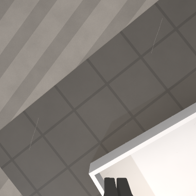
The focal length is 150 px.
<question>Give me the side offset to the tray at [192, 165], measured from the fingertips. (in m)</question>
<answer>0.099 metres right</answer>
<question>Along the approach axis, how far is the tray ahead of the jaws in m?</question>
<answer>0.091 metres</answer>
